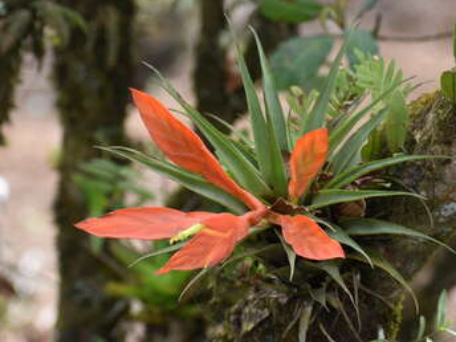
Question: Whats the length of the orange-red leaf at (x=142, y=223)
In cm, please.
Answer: around 12.7 cm

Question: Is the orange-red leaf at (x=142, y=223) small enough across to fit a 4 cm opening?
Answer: yep

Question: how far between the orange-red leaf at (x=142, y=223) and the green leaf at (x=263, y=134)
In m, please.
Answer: around 0.145 m

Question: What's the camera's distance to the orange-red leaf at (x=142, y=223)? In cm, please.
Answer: around 102.5 cm

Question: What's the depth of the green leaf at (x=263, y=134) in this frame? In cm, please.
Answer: around 107.2 cm

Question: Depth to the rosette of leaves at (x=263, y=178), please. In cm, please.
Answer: around 108.5 cm

